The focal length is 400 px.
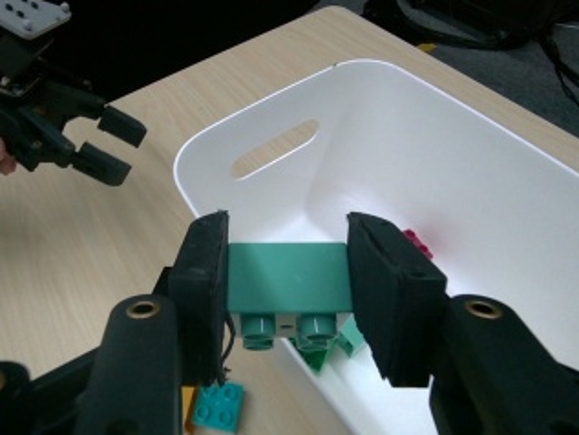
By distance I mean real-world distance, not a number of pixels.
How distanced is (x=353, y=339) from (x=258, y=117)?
171 mm

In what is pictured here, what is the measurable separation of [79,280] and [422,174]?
317 millimetres

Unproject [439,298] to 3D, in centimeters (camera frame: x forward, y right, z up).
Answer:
(7.4, 2.7, -1.5)

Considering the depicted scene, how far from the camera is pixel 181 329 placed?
0.239 feet

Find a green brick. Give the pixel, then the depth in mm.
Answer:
(285, 284), 97 mm

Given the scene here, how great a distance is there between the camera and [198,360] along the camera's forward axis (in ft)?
0.247

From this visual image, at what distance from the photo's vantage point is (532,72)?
155.5cm

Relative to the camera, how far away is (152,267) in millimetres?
363

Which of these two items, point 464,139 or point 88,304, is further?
point 88,304

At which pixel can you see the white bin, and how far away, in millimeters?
(452, 154), 288 millimeters

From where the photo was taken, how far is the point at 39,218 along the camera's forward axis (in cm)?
39.7

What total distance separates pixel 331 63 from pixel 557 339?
1.336 ft

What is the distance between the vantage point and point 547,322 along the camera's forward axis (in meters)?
0.292

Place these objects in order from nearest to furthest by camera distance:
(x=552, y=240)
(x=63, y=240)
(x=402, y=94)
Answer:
(x=552, y=240)
(x=402, y=94)
(x=63, y=240)

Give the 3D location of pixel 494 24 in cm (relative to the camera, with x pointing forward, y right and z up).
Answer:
(160.3, 78.6, 74.6)

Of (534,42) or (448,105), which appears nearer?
(448,105)

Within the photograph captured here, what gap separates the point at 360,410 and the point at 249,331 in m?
0.237

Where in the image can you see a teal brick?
[221, 404]

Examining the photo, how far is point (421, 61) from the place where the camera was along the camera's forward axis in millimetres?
541

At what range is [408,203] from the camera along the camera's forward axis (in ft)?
1.152
